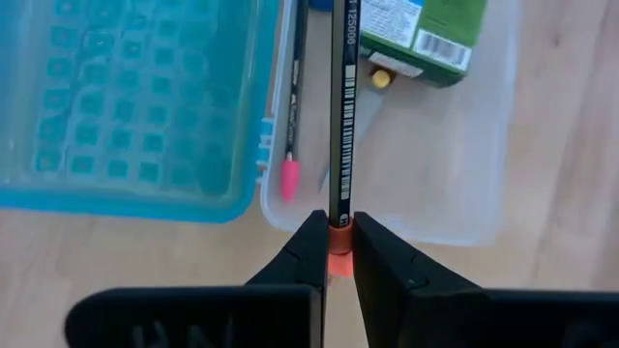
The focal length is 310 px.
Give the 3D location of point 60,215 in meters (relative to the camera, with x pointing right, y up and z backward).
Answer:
(-0.147, -0.022, -0.181)

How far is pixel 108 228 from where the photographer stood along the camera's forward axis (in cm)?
18.4

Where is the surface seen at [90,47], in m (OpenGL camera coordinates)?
(-0.123, 0.072, -0.172)

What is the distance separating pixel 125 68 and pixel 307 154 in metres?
0.12

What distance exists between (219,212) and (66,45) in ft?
0.40

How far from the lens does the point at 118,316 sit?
3.4 cm

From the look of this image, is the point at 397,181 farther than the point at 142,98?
Yes

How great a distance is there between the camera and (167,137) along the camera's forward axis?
18.3 centimetres

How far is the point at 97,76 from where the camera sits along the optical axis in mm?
173

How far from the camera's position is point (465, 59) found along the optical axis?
0.17m

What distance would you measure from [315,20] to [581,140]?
0.681 feet

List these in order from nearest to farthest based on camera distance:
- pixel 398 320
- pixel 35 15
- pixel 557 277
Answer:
pixel 398 320, pixel 35 15, pixel 557 277

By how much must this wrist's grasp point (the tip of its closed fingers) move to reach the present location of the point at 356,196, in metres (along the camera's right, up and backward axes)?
(0.018, 0.006, -0.092)

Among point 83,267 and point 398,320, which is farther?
point 83,267

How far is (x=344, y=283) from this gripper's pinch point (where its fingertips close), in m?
0.10

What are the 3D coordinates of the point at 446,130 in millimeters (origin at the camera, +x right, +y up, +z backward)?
(90, 32, -210)

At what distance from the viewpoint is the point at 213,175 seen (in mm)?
188

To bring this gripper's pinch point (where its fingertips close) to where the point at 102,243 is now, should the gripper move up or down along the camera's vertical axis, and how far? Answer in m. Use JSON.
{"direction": "down", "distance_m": 0.020}

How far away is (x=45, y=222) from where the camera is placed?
0.18m

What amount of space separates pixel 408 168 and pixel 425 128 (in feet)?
0.10

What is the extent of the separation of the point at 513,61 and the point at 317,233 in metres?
0.21

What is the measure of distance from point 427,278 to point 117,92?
188 mm

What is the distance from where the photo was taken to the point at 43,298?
178 millimetres

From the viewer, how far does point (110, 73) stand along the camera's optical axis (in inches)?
6.89

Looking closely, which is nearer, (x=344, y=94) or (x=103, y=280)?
(x=344, y=94)

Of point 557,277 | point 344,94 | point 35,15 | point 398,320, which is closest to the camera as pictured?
point 398,320

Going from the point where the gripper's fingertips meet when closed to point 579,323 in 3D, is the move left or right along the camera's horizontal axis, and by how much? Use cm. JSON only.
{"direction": "right", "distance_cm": 2.0}
